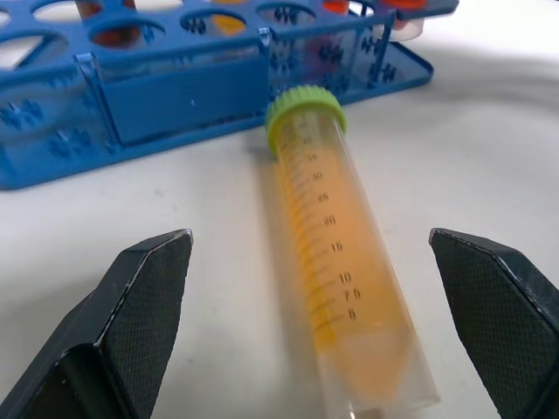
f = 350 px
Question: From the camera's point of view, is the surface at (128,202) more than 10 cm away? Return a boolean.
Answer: True

